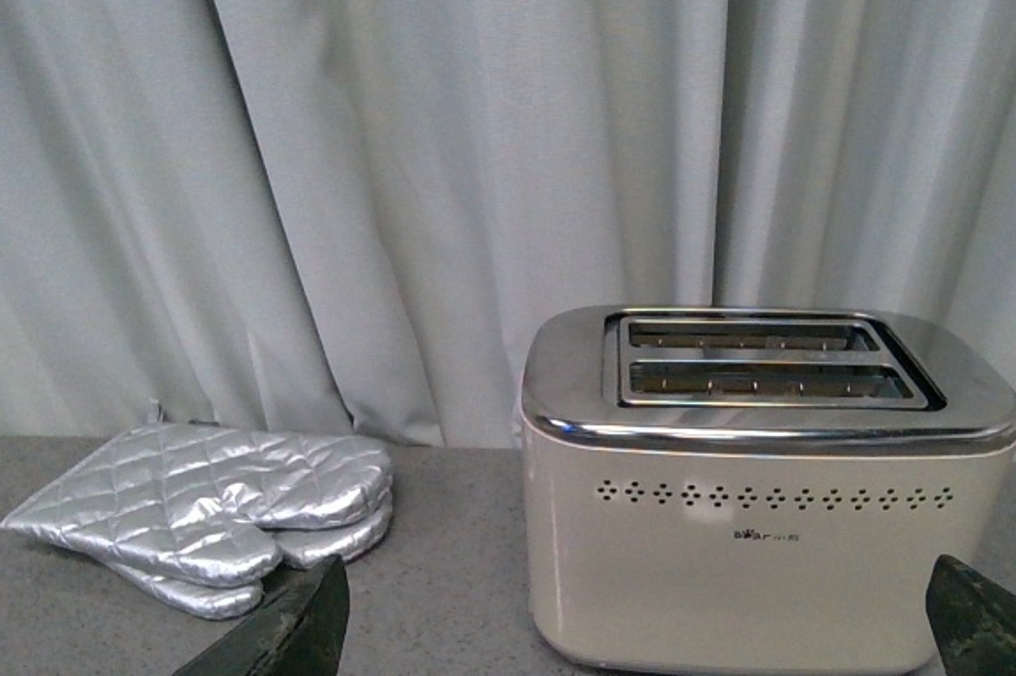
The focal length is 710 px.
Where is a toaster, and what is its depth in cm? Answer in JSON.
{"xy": [751, 482], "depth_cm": 33.0}
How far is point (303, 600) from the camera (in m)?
0.085
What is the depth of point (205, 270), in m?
0.569
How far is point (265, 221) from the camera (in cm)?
53.3
